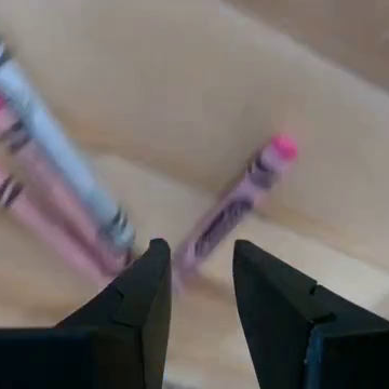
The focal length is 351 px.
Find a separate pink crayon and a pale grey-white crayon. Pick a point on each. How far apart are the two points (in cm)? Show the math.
Separate pink crayon: pixel (238, 200), depth ≈ 11.5 cm
Pale grey-white crayon: pixel (39, 142), depth ≈ 10.2 cm
Difference in the image plane ≈ 6.3 cm
Depth difference = 11.5 - 10.2 = 1.3 cm
Distance = √(difference in the image plane² + depth difference²) = √(6.3² + 1.3²) = 6.4 cm
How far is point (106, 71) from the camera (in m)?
0.093
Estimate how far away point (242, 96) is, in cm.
9.5
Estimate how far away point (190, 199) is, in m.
0.117
